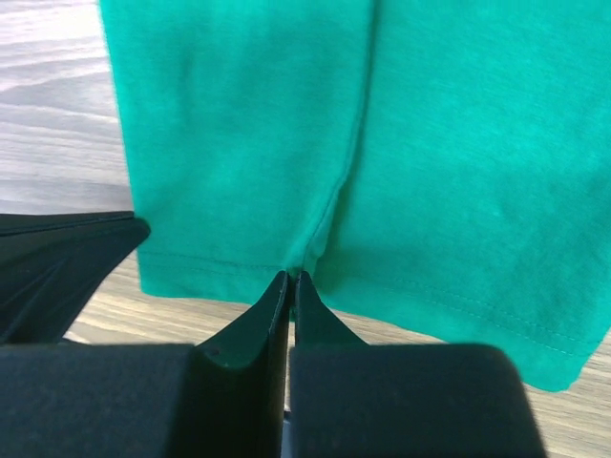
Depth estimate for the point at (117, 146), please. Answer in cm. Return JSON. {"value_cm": 18.0}
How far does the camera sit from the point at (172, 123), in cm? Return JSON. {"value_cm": 15.7}
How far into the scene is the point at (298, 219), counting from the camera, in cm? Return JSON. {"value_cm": 15.8}
